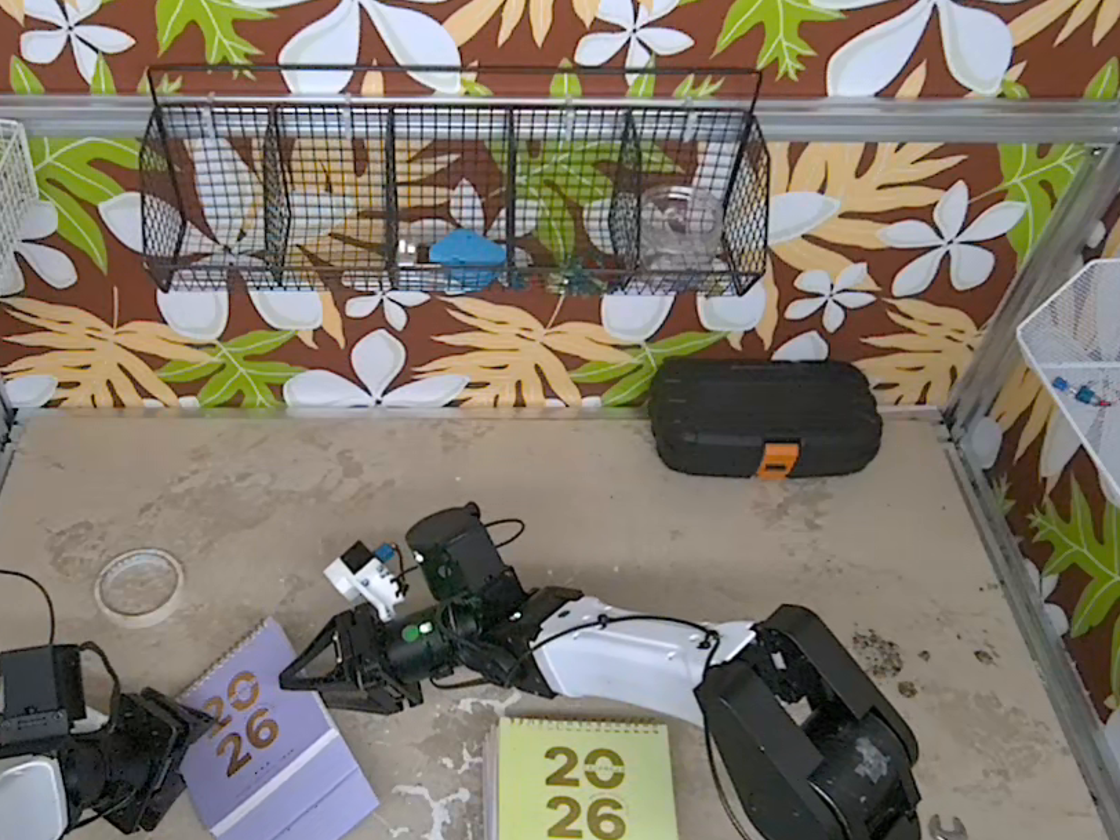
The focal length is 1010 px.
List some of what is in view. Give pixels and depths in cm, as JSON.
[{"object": "clear round lid", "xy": [141, 585], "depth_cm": 107.5}, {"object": "black hard case", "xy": [740, 418], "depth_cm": 116.9}, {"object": "black wire basket", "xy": [323, 181], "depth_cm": 101.4}, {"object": "blue object in basket", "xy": [464, 257], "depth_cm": 95.9}]
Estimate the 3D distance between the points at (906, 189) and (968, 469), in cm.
39.4
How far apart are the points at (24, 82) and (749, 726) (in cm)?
85.2
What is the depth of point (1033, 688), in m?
1.004
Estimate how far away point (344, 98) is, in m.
0.941
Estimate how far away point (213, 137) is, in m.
0.951
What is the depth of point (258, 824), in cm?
89.3
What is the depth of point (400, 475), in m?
1.178
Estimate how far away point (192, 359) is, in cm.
121.8
